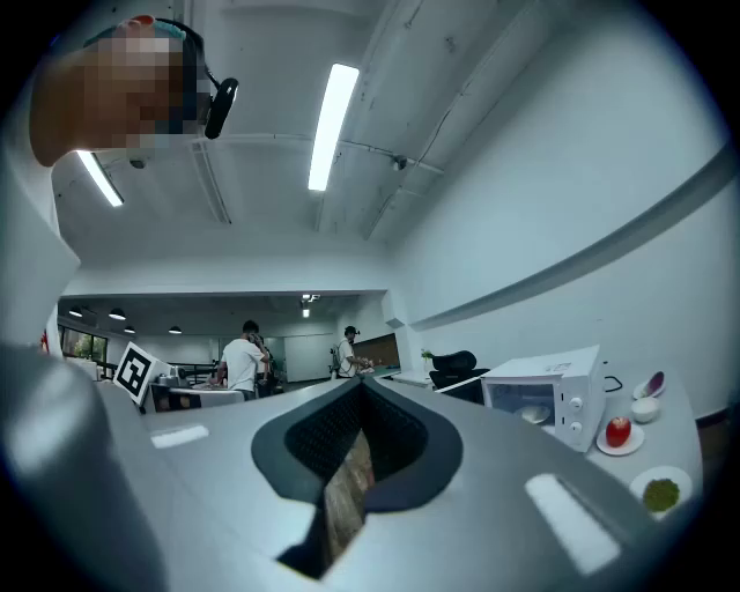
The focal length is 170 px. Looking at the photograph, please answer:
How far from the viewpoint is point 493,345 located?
1.570 metres

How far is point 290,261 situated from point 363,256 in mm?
1279

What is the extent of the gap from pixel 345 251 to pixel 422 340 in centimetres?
202.6

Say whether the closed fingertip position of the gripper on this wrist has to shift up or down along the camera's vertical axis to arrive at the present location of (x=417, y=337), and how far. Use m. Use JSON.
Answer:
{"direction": "down", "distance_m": 0.655}

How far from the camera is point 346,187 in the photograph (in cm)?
226.6

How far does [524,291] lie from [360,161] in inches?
90.64

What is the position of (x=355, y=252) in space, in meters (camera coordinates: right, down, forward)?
(-0.239, -0.760, 3.111)

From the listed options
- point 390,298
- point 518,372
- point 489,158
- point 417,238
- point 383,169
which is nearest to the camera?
point 518,372

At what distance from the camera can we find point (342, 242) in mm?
3086

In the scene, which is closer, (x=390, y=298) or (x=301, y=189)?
(x=301, y=189)

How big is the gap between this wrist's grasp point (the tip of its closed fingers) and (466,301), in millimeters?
1985

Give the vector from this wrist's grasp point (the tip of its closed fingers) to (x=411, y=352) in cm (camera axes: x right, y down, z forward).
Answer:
(68.2, 86.9, 255.6)

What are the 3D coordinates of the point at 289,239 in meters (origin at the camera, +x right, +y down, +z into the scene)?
(-1.339, -0.924, 2.737)

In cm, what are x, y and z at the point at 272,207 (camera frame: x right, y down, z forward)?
(-157.9, -142.5, 247.4)

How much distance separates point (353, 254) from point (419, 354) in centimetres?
204.7

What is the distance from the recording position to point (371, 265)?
3153 mm

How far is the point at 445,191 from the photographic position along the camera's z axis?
1895 mm

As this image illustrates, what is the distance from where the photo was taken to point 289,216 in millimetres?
2762

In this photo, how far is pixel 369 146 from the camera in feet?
4.872

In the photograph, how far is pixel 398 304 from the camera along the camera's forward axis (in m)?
2.987

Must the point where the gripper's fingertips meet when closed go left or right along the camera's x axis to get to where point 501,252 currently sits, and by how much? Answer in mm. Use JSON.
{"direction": "right", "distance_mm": 1218}

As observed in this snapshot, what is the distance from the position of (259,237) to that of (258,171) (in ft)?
3.516

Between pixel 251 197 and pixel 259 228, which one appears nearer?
pixel 251 197

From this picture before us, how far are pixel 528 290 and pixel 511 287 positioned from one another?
6.89 inches

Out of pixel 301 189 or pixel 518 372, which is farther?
pixel 301 189

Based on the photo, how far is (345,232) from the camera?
316.0cm

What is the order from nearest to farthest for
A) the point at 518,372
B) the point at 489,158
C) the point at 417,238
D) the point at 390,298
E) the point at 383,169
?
the point at 518,372
the point at 489,158
the point at 383,169
the point at 417,238
the point at 390,298
